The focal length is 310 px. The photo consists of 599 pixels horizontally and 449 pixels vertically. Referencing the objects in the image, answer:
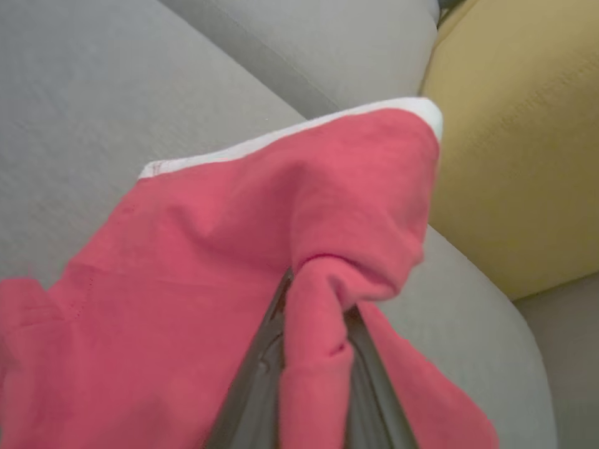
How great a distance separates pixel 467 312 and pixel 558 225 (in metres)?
0.186

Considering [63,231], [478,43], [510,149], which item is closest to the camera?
[63,231]

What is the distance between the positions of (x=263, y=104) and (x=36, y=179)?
224mm

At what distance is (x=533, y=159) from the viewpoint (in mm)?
363

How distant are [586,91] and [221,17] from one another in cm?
47.2

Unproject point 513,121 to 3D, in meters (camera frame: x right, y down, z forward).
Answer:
(0.255, -0.123, 0.364)

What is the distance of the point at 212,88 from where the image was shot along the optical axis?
0.302 meters

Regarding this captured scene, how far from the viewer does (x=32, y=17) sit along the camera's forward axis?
233 millimetres

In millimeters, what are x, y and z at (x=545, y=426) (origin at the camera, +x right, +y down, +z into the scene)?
(302, 247, 338)

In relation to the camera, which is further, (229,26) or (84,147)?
(229,26)

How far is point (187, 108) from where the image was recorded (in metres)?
0.265

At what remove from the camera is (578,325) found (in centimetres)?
41.1

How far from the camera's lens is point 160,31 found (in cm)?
31.3

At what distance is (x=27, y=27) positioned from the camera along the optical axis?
225mm

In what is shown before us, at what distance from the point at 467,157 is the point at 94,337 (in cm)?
43.7

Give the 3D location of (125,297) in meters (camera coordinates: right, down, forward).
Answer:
(-0.087, 0.036, 0.153)

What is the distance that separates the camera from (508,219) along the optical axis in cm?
41.4

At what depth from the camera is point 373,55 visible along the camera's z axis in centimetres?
66.6

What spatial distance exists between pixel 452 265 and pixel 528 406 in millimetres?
185

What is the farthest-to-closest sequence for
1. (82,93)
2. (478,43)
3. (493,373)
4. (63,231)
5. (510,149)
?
(478,43) → (510,149) → (493,373) → (82,93) → (63,231)

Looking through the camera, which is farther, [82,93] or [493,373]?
[493,373]

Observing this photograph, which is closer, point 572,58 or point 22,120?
point 22,120

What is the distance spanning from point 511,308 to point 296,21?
0.580 meters
